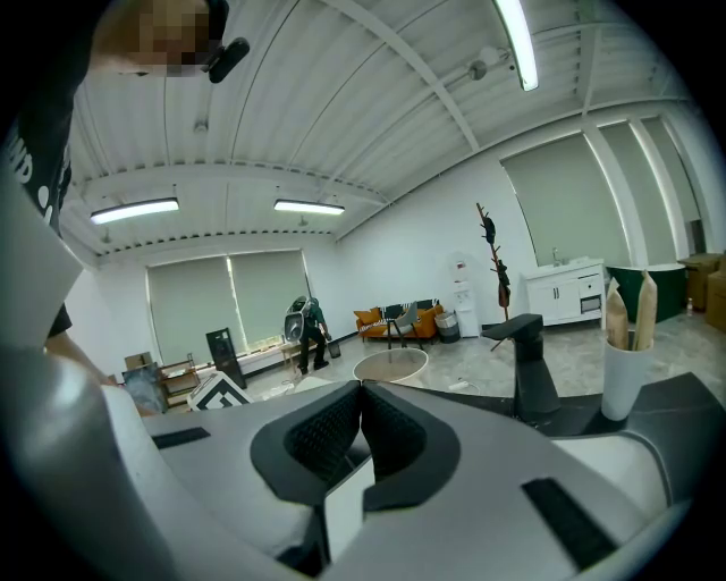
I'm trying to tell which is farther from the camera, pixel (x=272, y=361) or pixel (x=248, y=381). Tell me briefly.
From the camera's viewpoint, the farther of pixel (x=272, y=361) and pixel (x=248, y=381) is pixel (x=272, y=361).

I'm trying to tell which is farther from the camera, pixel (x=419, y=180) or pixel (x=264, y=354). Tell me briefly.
From the camera's viewpoint, the farther of pixel (x=419, y=180) and pixel (x=264, y=354) is pixel (x=264, y=354).

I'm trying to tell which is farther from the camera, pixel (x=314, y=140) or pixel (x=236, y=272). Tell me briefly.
From the camera's viewpoint, the farther of pixel (x=314, y=140) and pixel (x=236, y=272) is pixel (x=236, y=272).

